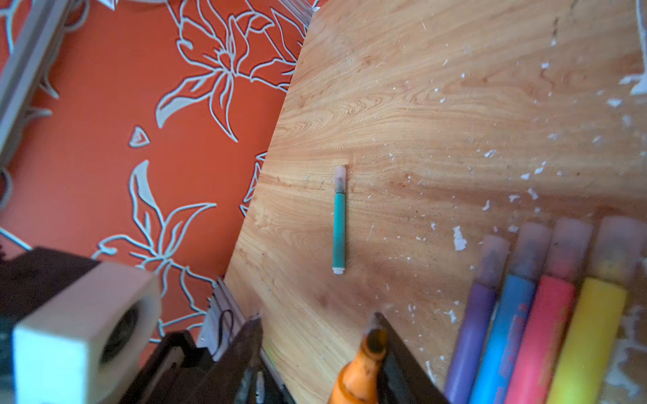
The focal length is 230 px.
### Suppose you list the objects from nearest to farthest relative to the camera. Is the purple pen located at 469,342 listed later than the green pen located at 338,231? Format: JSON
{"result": "no"}

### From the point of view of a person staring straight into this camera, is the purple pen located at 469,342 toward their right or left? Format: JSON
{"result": "left"}

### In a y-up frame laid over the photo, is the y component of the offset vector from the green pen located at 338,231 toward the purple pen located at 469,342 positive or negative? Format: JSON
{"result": "negative"}

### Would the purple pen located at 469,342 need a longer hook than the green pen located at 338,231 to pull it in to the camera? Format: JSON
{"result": "no"}

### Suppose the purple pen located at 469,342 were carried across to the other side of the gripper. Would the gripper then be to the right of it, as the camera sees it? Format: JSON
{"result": "yes"}

